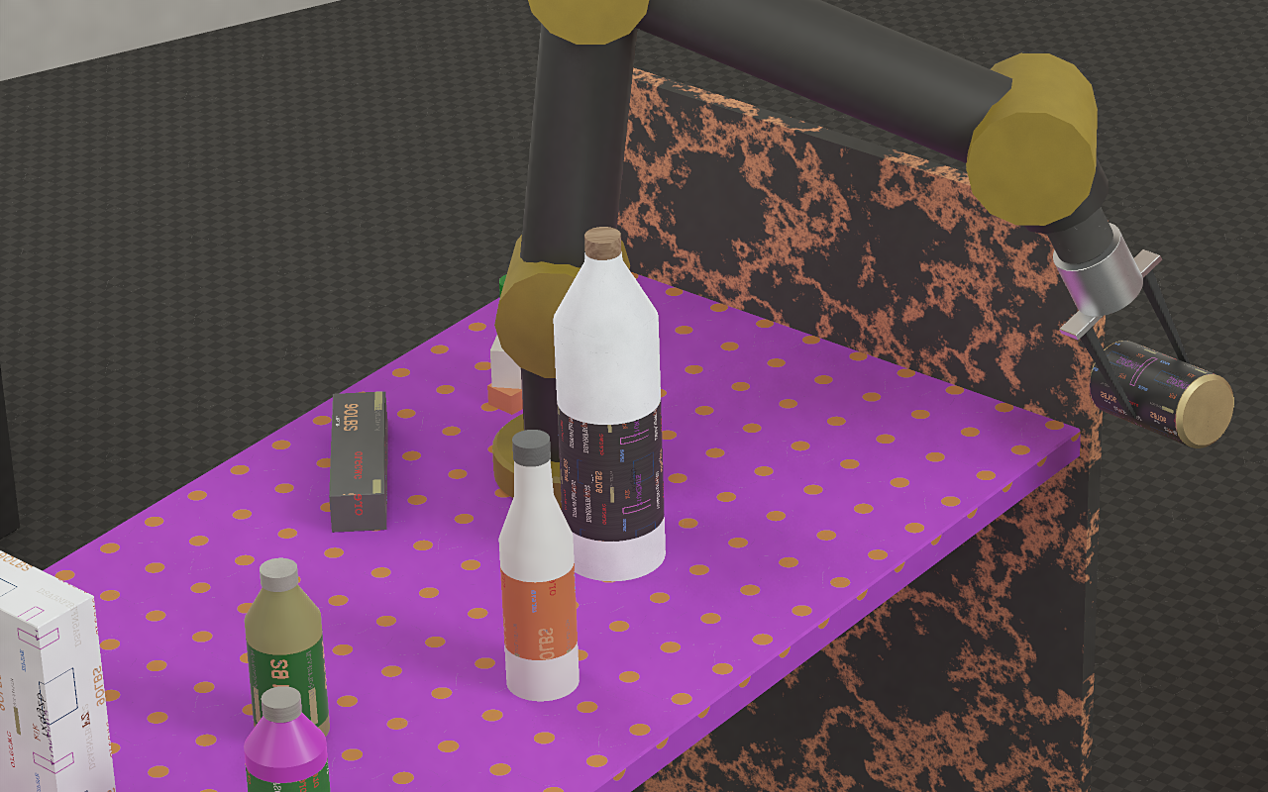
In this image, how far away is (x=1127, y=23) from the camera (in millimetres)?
6127

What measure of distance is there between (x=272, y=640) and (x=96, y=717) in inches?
6.03

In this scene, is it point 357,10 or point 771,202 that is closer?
point 771,202

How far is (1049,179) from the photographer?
10.952ft

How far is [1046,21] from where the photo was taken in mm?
6141

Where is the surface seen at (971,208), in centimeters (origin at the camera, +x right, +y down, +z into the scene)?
(30.3, -16.9, 366.9)

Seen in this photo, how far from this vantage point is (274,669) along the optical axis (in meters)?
3.250

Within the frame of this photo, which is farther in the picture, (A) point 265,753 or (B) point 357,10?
(B) point 357,10

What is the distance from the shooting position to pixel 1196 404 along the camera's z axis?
3489 millimetres

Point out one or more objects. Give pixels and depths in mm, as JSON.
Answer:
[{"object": "box", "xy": [359, 462], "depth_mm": 3606}]

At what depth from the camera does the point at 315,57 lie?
6.105 m

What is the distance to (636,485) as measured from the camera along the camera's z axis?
345.3 cm

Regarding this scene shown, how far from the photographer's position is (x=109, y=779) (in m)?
3.221

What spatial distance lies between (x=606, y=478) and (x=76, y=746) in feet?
1.736

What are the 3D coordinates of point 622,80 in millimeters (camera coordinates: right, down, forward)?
(-10, -265, 3431)

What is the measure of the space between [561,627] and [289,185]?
251.2 centimetres

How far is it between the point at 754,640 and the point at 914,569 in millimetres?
195

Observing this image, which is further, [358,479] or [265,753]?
[358,479]
